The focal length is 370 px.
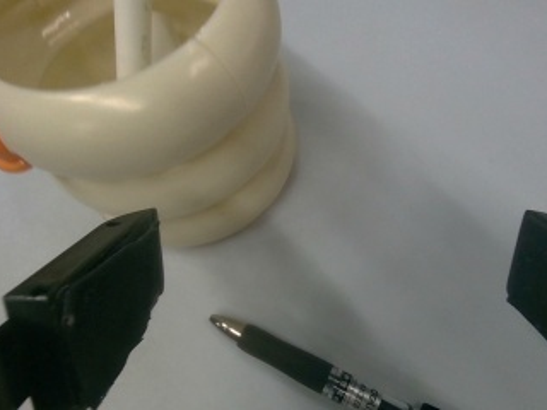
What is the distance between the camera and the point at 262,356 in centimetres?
15.1

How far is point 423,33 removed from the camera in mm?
221

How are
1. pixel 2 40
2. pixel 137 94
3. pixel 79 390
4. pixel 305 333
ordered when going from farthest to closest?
pixel 305 333 → pixel 2 40 → pixel 137 94 → pixel 79 390

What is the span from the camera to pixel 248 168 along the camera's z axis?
13.9cm

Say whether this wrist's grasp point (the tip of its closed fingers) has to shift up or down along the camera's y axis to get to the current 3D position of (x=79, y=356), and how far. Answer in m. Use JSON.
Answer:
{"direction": "down", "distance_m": 0.018}

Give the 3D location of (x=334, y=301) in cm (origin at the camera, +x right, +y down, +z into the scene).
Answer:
(2.7, 4.3, 16.3)

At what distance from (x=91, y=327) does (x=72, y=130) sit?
0.058m

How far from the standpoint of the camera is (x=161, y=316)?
171 mm

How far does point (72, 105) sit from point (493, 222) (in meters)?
0.172

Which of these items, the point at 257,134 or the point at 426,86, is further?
the point at 426,86

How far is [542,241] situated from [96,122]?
0.111 m

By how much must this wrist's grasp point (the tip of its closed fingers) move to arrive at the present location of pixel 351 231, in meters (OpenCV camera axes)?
(0.021, 0.006, 0.063)

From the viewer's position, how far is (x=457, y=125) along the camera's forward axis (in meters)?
0.191

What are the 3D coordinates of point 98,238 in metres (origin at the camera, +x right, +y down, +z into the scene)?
(-0.034, 0.007, 0.075)

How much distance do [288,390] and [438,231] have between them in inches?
3.81

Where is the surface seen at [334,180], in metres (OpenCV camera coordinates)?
(0.031, -0.013, 0.187)

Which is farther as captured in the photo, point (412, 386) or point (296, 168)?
point (296, 168)

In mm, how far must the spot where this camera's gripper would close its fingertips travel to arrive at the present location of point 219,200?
49

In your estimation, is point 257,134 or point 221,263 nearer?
point 257,134

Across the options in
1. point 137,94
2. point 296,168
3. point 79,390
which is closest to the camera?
point 79,390

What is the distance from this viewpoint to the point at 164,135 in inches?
4.15

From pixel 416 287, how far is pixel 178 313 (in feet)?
0.350

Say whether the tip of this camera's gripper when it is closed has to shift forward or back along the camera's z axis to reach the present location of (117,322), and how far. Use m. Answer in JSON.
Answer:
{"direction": "back", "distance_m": 0.040}

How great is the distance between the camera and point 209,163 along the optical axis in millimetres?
125

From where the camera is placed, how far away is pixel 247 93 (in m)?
0.112

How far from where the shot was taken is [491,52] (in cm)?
20.8
